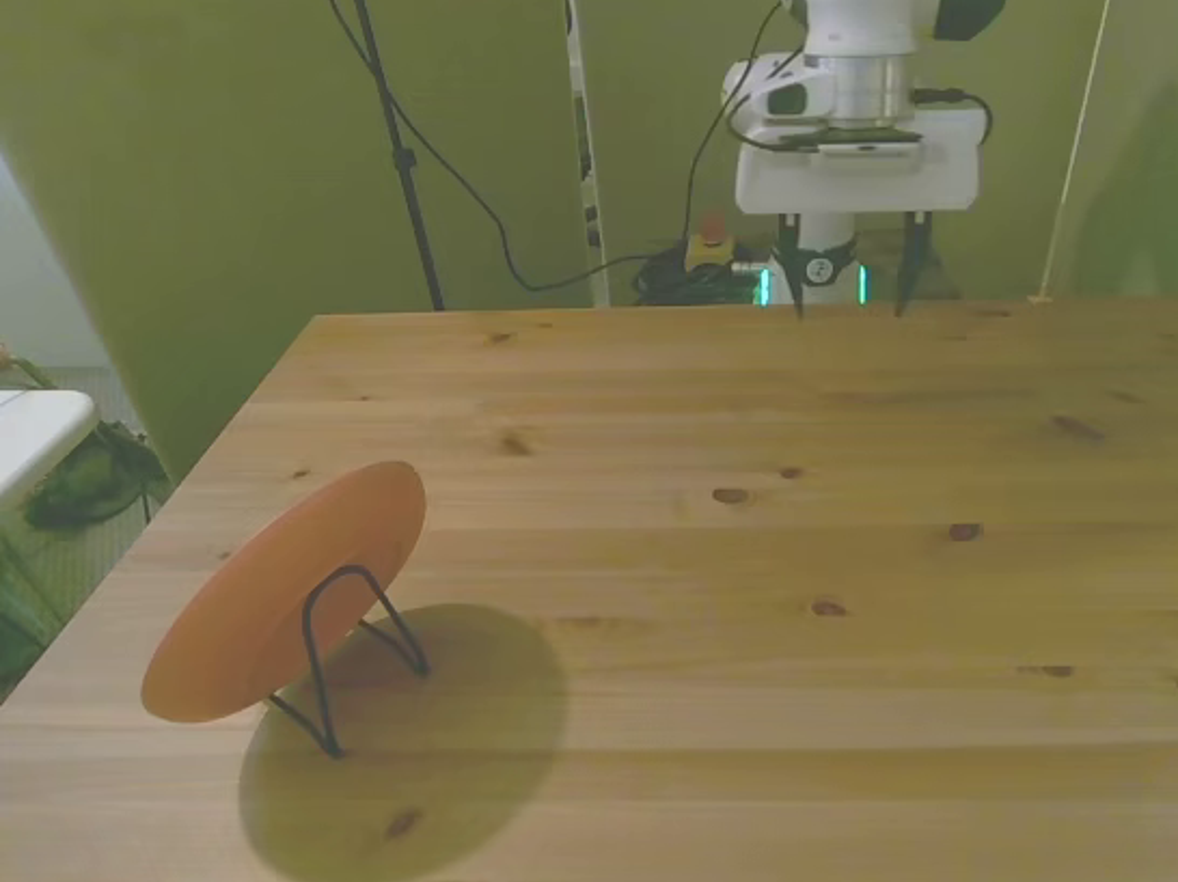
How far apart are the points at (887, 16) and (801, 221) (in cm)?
17.1
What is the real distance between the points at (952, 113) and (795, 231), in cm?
15.5
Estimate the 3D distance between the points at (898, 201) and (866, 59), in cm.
12.0
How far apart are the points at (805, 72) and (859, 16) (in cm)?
6.2
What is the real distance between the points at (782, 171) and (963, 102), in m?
0.15
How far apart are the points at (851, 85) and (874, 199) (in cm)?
9.9
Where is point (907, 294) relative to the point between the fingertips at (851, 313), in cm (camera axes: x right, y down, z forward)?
4.4, -1.5, -2.3
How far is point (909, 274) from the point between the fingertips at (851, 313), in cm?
6.2
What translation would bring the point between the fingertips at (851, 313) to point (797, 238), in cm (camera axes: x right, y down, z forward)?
-5.3, -6.2, -3.7
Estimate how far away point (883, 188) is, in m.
0.69
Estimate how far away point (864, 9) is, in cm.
61.0
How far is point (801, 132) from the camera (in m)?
0.66
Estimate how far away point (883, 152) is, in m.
0.68
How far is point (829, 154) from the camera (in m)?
0.68
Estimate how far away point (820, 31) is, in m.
0.64
